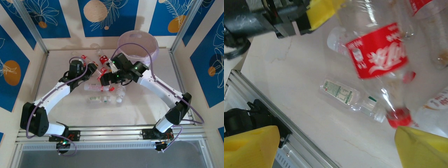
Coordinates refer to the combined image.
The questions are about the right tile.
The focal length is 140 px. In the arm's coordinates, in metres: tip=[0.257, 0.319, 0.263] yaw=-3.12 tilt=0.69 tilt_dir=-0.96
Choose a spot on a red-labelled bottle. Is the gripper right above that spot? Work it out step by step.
Red-labelled bottle: pixel (378, 56)
Going straight down, the gripper lands at: (381, 107)
Gap right in the image ≈ 0.020 m, after correcting for the viewing angle (in raw pixels, the point is left of the landing spot)
Gap up in the image ≈ 0.066 m
Image right, in the arm's axes = (cos(yaw), sin(yaw)) = (cos(-3.12), sin(-3.12)) = (-1.000, -0.022)
Image up, in the arm's axes = (-sin(yaw), cos(yaw)) = (0.022, -1.000)
Move = gap right × image right + gap up × image up = 0.020 × (-1.000, -0.022) + 0.066 × (0.022, -1.000) = (-0.019, -0.066) m
New position = tip + move = (0.257, 0.319) + (-0.019, -0.066) = (0.238, 0.253) m
Distance to move = √((-0.019)² + (-0.066)²) = 0.069 m
Lined up (within 0.02 m)? 0.069 ≥ 0.02, so no
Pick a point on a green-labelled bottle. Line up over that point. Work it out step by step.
Green-labelled bottle: pixel (341, 91)
Going straight down, the gripper lands at: (381, 107)
Gap right in the image ≈ -0.076 m
Gap up in the image ≈ 0.036 m
Image right, in the arm's axes = (cos(yaw), sin(yaw)) = (cos(-3.12), sin(-3.12)) = (-1.000, -0.022)
Image up, in the arm's axes = (-sin(yaw), cos(yaw)) = (0.022, -1.000)
Move = gap right × image right + gap up × image up = -0.076 × (-1.000, -0.022) + 0.036 × (0.022, -1.000) = (0.077, -0.034) m
New position = tip + move = (0.257, 0.319) + (0.077, -0.034) = (0.334, 0.285) m
Distance to move = √(0.077² + (-0.034)²) = 0.084 m
Lined up already (within 0.02 m)? 0.084 ≥ 0.02, so no
